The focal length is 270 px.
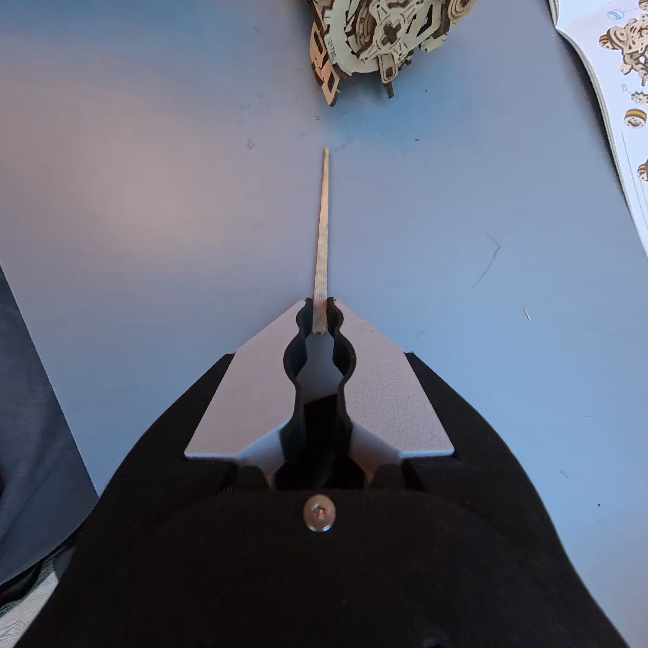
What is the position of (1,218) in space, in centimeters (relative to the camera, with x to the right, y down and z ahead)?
(-17.8, -5.8, 15.0)

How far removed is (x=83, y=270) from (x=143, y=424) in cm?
9.3

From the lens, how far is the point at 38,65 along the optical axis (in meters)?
0.149

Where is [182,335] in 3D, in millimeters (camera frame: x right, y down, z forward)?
(-81, 7, 155)

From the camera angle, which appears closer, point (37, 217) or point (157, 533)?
point (157, 533)

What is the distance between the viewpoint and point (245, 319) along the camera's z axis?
0.156 m

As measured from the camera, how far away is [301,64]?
0.153m

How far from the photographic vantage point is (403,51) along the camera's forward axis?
0.120 m

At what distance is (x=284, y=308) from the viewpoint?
157 millimetres

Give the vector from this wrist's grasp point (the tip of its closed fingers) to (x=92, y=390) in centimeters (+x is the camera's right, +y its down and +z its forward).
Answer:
(-13.0, 5.1, 0.1)

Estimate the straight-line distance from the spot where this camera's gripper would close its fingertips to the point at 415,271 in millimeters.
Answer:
58

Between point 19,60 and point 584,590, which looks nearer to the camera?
point 584,590

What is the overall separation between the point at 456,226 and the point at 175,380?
185 millimetres

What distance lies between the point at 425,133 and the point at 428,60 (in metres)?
0.040

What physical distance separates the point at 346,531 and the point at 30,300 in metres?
0.204

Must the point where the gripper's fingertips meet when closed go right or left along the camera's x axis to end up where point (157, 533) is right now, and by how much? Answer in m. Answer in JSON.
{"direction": "left", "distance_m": 0.028}

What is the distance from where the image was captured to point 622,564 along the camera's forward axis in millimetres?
166

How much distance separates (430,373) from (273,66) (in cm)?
18.4

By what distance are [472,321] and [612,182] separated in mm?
116

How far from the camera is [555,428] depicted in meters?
0.163

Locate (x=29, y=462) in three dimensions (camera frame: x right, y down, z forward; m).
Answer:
(-0.186, 0.087, 0.171)

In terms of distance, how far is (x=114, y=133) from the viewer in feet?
0.496

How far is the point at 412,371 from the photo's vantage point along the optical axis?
8.8 cm

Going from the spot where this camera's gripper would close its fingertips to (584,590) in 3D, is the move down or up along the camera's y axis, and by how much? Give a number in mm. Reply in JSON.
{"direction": "down", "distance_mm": 57}
